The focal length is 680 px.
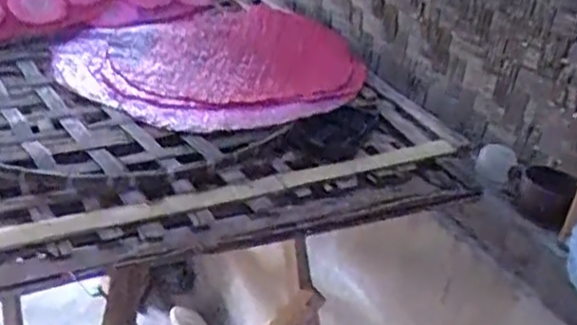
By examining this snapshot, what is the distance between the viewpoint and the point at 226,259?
69.17 inches

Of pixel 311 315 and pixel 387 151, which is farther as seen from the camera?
pixel 311 315

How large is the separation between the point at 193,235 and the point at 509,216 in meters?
0.507

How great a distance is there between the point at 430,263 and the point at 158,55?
551 millimetres

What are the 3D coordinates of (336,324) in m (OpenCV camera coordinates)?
(0.091, 0.308, 1.301)

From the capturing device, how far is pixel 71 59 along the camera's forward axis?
2.797ft

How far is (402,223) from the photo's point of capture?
1.156 m

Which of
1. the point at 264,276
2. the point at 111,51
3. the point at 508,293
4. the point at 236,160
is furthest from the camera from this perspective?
the point at 264,276

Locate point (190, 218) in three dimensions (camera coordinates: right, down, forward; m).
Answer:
(-0.090, 0.051, 0.627)

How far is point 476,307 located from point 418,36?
0.443 m

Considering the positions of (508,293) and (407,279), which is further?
(407,279)

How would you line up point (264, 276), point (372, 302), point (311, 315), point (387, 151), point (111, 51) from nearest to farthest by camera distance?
point (387, 151), point (111, 51), point (311, 315), point (372, 302), point (264, 276)

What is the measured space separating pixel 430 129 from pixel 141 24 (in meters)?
0.438

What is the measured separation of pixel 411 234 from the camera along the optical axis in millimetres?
1140

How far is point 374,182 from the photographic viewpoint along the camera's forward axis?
740 millimetres

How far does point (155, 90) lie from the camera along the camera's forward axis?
0.787 m

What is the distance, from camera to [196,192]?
2.171 feet

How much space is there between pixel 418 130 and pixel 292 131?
0.525 feet

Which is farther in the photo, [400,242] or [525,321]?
[400,242]

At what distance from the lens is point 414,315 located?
1154 millimetres

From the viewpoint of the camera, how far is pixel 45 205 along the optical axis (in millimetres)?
616

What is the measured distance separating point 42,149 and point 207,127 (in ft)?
0.562

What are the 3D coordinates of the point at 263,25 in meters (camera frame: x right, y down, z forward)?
(-0.038, -0.207, 1.028)
